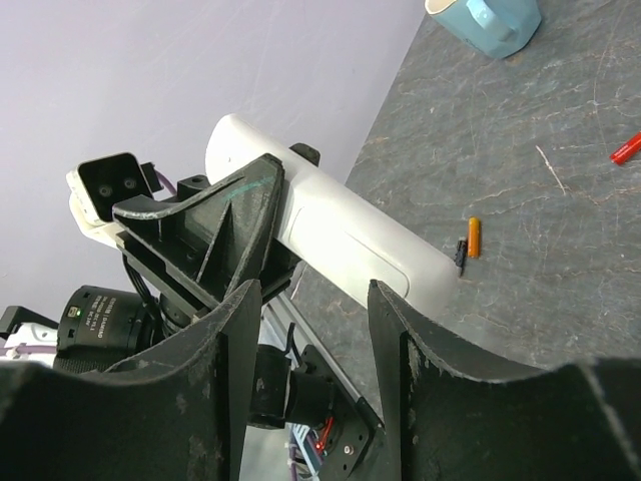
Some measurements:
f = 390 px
How far is the red battery in front of your fingers, counting only the direction they point?
[A] 9 centimetres
[B] 3 centimetres
[C] 16 centimetres
[D] 5 centimetres
Answer: [C] 16 centimetres
In this picture, the red battery is left of the gripper or right?
[A] right
[B] left
Answer: [A] right
